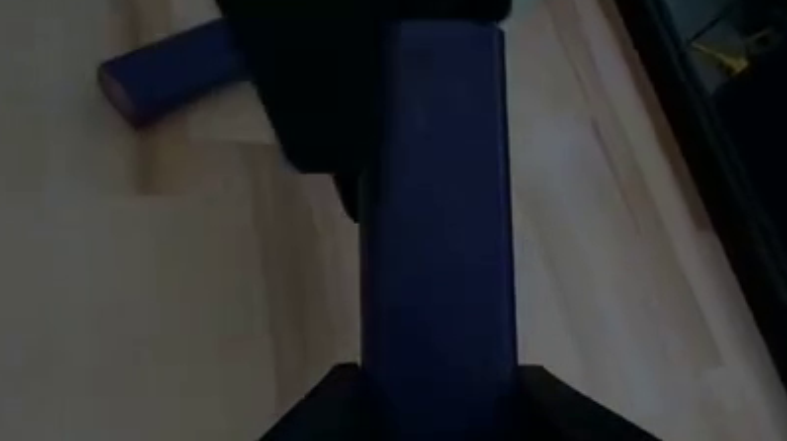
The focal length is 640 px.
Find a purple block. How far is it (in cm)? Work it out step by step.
Pixel: (434, 420)
Opposite edges: (362, 257), (511, 257)
Apparent size = 511 - 362 = 149 px
Real size ≈ 2.3 cm
Depth = focal length · real size / apparent size = 640 · 2.3 / 149 = 9.9 cm
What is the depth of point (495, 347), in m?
0.097
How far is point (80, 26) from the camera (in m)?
0.253
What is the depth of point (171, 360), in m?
0.216
